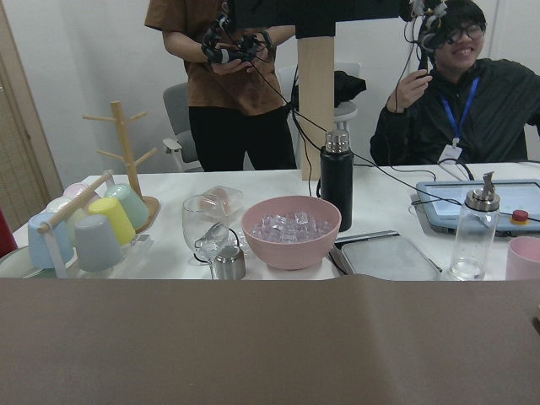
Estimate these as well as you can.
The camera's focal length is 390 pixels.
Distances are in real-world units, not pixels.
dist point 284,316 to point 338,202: 15.2 inches
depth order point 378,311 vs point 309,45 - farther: Point 309,45
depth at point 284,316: 20.5 inches
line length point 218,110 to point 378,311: 44.0 inches
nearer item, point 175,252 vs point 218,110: Point 175,252
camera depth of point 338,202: 33.4 inches
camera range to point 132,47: 91.8 inches
